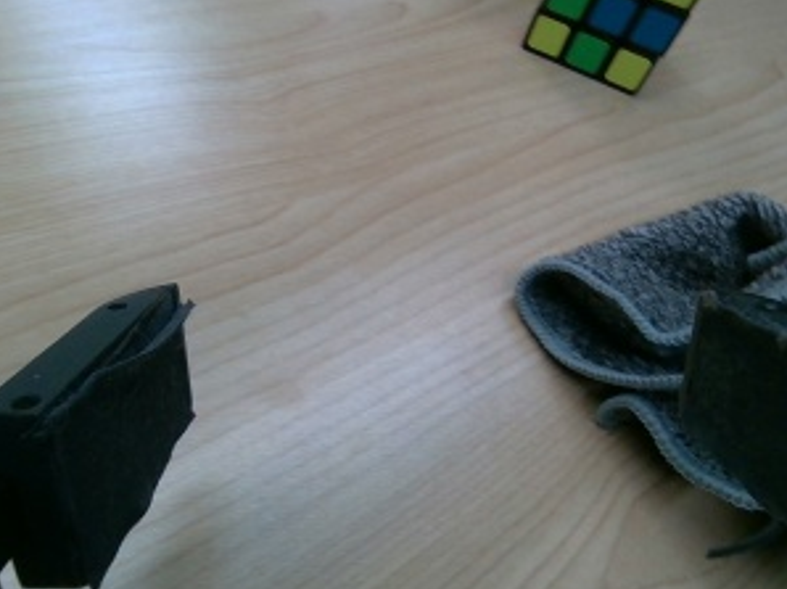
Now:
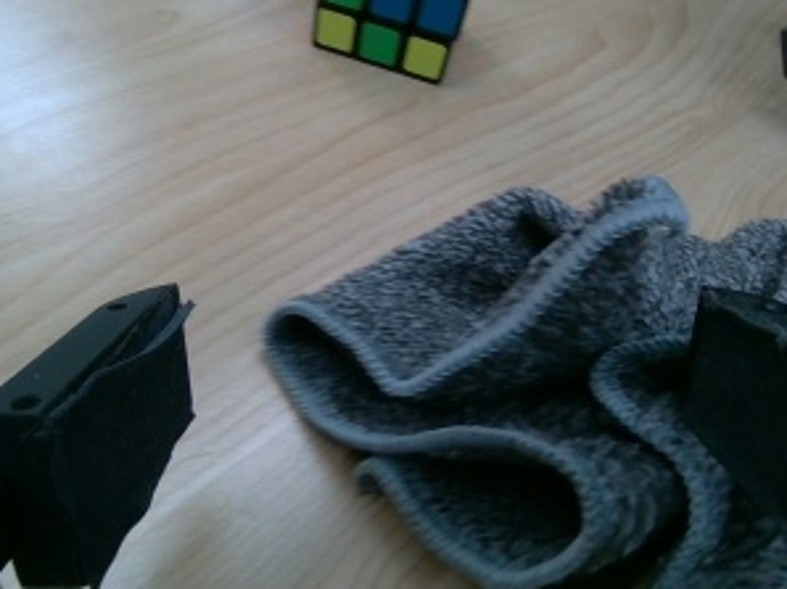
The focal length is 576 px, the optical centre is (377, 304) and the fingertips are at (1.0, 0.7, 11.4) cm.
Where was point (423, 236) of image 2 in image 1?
[648, 224]
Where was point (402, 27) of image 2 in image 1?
[614, 40]
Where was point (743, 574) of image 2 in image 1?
out of view
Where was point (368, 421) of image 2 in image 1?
[617, 365]
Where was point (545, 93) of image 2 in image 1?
[730, 114]
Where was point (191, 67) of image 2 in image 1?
[422, 54]
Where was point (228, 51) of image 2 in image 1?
[451, 44]
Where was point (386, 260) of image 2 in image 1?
[614, 240]
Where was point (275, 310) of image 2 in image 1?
[534, 265]
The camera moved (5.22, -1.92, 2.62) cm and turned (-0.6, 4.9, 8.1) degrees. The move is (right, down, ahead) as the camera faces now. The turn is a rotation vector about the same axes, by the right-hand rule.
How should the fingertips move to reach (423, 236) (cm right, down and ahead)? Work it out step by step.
Match in image 1: (648, 224)
Lens distortion: small
With the camera's turn undone = (648, 224) rotated by (0.6, -4.9, -8.1) degrees = (577, 188)
Disparity in x = 577 - 423 = 154 px
Pixels from centre = 577 - 377 = 200 px
Depth = (focal length * move right - pixels from centre * move ahead) / disparity = (576 * 5.22 - 200 * 2.62) / 154 = (3006.72 - 524) / 154 = 2482.72 / 154 = 16.1 cm
Right of the camera = (x - centre x) * depth / focal length = (423 - 377) * 16.1 / 576 = 1.3 cm
Down from the camera = (y - centre y) * depth / focal length = (236 - 304) * 16.1 / 576 = -1.9 cm
From the fingertips = (right, down, depth) - fingertips = (1.3, -1.9, 16.1) - (1.0, 0.7, 11.4) = (0.3, -2.6, 4.7) cm
Is that point where the fingertips would close? no
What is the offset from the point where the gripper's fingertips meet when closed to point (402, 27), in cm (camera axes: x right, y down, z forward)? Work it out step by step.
Match in image 1: (614, 40)
Lens distortion: small
With the camera's turn undone = (614, 40) rotated by (0.6, -4.9, -8.1) degrees = (521, 13)
Disparity in x = 521 - 402 = 119 px
Pixels from centre = 521 - 377 = 144 px
Depth = (focal length * move right - pixels from centre * move ahead) / disparity = (576 * 5.22 - 144 * 2.62) / 119 = (3006.72 - 377.28) / 119 = 2629.44 / 119 = 22.1 cm
Right of the camera = (x - centre x) * depth / focal length = (402 - 377) * 22.1 / 576 = 1.0 cm
Down from the camera = (y - centre y) * depth / focal length = (27 - 304) * 22.1 / 576 = -10.6 cm
From the fingertips = (right, down, depth) - fingertips = (1.0, -10.6, 22.1) - (1.0, 0.7, 11.4) = (0.0, -11.3, 10.7) cm
Is that point where the fingertips would close? no
